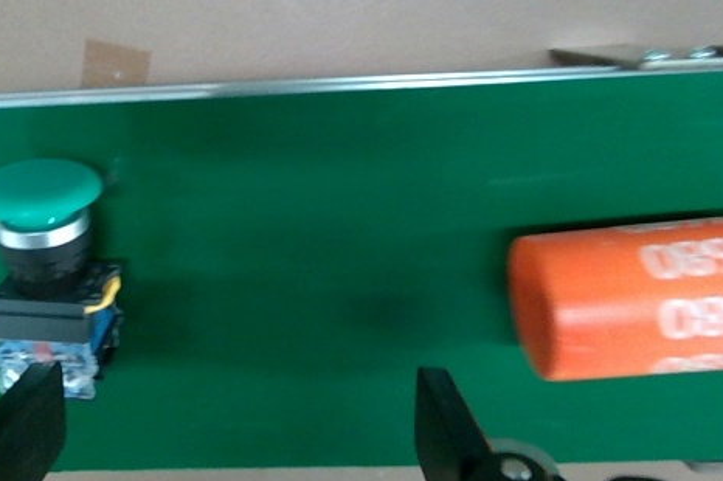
**Question:** how much to move the arm left or right and up or down so it lines up with the green button
1. left: 6.6 cm and down: 4.8 cm 2. right: 6.6 cm and up: 4.8 cm 3. right: 6.6 cm and down: 4.8 cm 4. left: 6.6 cm and up: 4.8 cm
**Answer:** 4.

**Question:** how far to strafe and how far to raise or lower to aim at the orange cylinder
1. left: 12.6 cm and up: 1.9 cm 2. right: 12.6 cm and up: 1.9 cm
**Answer:** 2.

**Question:** how far ahead of the gripper tips is the green button along its axis
1. 3.0 cm 2. 4.6 cm 3. 7.0 cm
**Answer:** 1.

